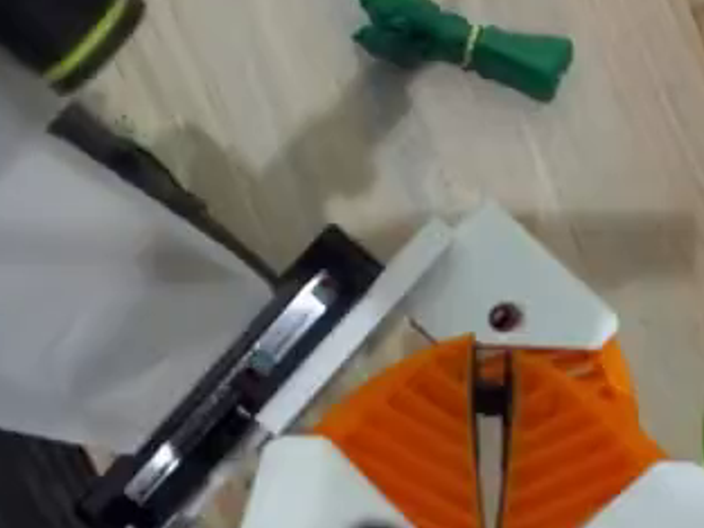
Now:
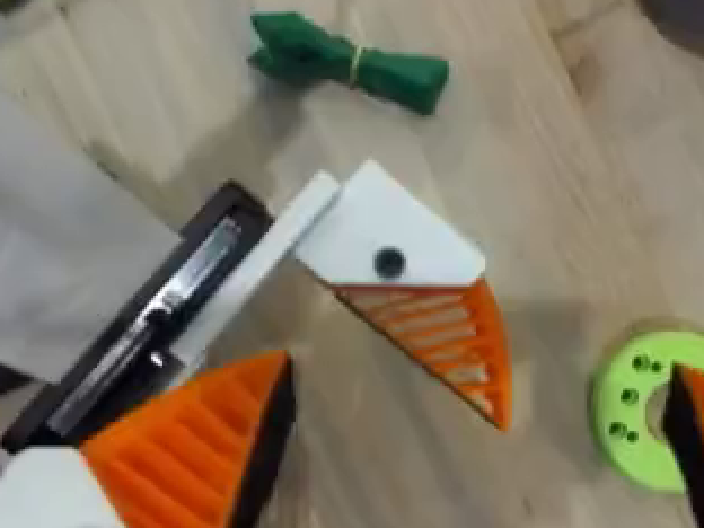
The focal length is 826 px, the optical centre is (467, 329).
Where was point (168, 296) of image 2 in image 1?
[257, 357]
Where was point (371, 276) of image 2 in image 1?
[487, 332]
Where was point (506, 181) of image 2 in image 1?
[630, 178]
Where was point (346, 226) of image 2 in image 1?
[459, 275]
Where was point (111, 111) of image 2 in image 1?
[207, 90]
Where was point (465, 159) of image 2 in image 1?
[586, 152]
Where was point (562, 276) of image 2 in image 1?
[686, 286]
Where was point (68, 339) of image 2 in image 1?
[149, 407]
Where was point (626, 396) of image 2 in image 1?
out of view
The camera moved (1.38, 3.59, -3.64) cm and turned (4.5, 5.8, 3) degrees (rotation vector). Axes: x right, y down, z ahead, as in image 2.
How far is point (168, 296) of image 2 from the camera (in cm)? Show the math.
In image 1: (257, 357)
Lens distortion: small
With the camera's turn undone = (257, 357) rotated by (-4.5, -5.8, -3) degrees = (167, 438)
Shift in y = 438 - 296 = 142 px
Pixels from centre = 438 - 329 = 109 px
Depth = (focal length * move down - pixels from centre * move ahead) / shift = (826 * 3.59 - 109 * (-3.64)) / 142 = (2965.34 - (-396.76)) / 142 = 3362.1 / 142 = 23.7 cm
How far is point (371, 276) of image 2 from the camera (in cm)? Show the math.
In image 1: (487, 332)
Lens distortion: small
With the camera's turn undone = (487, 332) rotated by (-4.5, -5.8, -3) degrees = (405, 398)
Shift in y = 398 - 276 = 122 px
Pixels from centre = 398 - 329 = 69 px
Depth = (focal length * move down - pixels from centre * move ahead) / shift = (826 * 3.59 - 69 * (-3.64)) / 122 = (2965.34 - (-251.16)) / 122 = 3216.5 / 122 = 26.4 cm
